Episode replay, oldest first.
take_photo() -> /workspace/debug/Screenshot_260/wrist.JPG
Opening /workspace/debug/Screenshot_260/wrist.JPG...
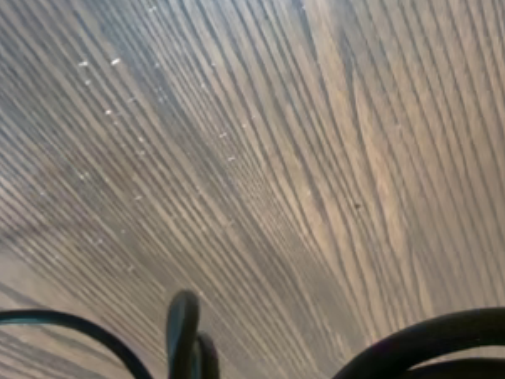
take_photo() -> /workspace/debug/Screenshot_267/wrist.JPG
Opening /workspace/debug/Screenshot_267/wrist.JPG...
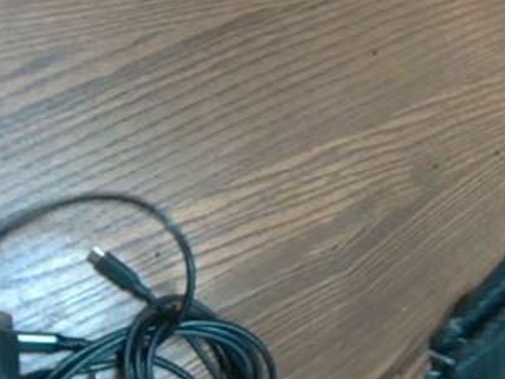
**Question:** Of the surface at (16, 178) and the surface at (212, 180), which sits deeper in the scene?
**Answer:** surface at (212, 180)

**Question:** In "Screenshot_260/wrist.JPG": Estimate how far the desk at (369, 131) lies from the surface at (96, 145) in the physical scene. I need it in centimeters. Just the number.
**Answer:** 13

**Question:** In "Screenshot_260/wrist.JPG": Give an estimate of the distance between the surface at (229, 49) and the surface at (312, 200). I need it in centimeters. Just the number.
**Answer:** 9

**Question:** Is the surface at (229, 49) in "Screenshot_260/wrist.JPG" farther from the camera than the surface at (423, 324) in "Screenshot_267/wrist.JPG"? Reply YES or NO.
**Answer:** NO

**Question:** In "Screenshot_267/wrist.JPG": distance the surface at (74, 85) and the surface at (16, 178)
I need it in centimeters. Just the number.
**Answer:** 7

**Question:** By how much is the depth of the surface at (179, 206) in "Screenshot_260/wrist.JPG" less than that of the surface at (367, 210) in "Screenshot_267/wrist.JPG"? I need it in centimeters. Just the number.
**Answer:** 17

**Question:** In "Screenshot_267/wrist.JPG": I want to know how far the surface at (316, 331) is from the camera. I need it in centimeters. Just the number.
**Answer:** 36

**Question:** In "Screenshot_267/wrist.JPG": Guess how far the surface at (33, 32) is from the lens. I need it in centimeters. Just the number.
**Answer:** 36

